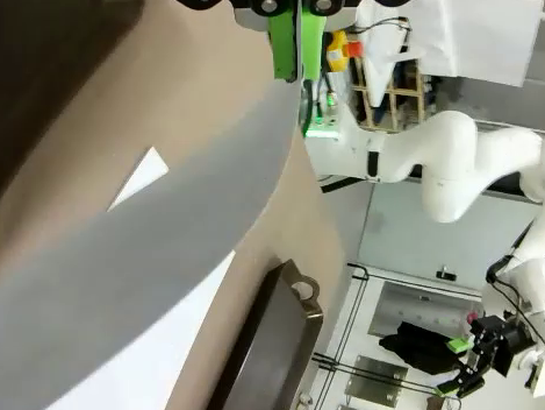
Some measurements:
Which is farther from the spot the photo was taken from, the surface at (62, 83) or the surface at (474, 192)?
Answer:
the surface at (474, 192)
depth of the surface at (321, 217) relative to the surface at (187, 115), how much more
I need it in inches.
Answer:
15 in
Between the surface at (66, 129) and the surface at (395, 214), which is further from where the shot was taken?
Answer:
the surface at (395, 214)
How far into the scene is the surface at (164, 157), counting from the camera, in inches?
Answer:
15 in
